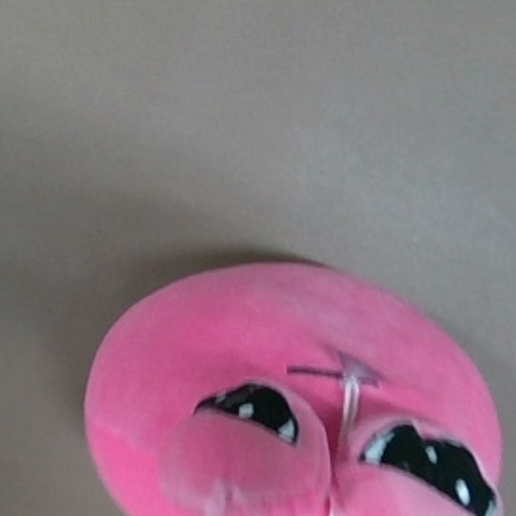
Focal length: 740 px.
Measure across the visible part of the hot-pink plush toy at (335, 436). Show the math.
Actual span ≈ 16.7 cm
Edges: (107, 485), (491, 403)
Span in pixels = √((491 - 107)² + (485 - 403)²) = 393 px
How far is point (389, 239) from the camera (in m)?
0.37
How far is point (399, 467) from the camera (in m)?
0.23
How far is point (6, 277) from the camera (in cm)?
38.6
